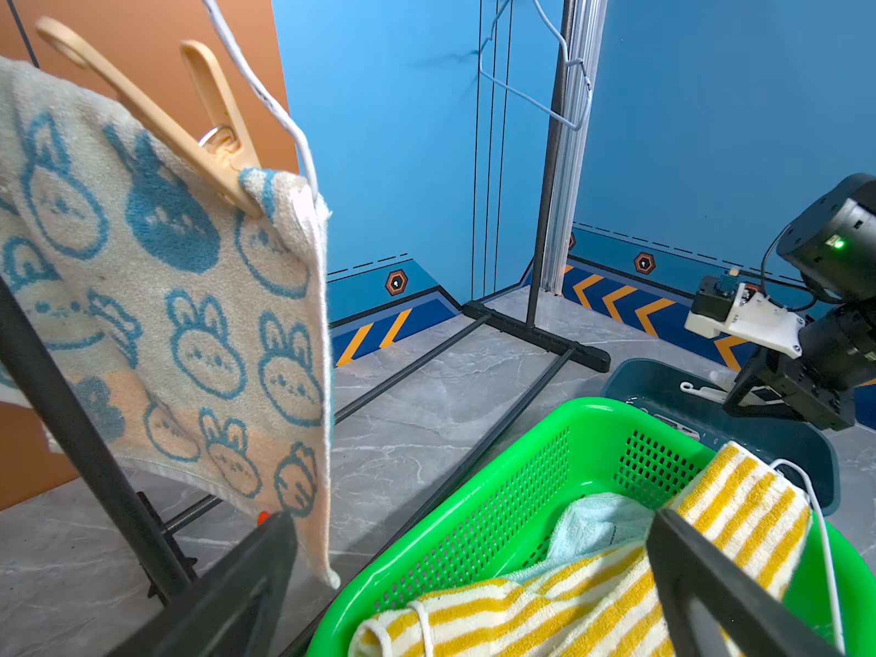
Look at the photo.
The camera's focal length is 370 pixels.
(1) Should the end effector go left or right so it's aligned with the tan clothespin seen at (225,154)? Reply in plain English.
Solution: Relative to my fingers, the tan clothespin seen at (225,154) is on my left.
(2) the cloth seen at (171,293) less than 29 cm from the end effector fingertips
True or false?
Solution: true
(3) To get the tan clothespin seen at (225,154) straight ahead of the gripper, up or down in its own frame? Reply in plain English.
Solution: For pointing at the tan clothespin seen at (225,154), the required vertical shift in the tool frame is up.
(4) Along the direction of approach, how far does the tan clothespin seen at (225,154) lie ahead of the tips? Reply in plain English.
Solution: Measured along the approach axis, the fingertips are short of the tan clothespin seen at (225,154) by 0.087 m.
